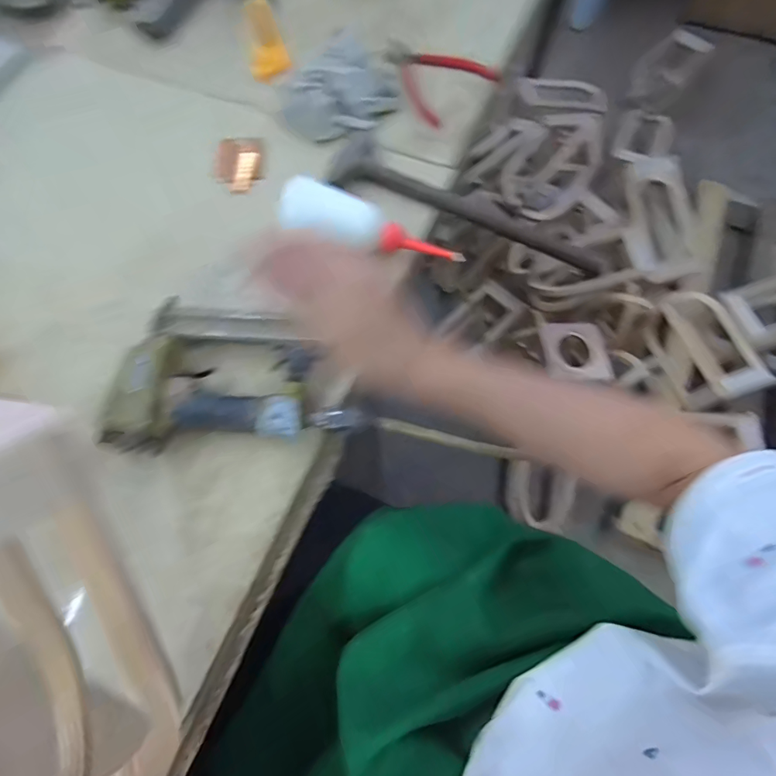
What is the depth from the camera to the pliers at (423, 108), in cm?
56.1
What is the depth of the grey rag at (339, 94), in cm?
53.9
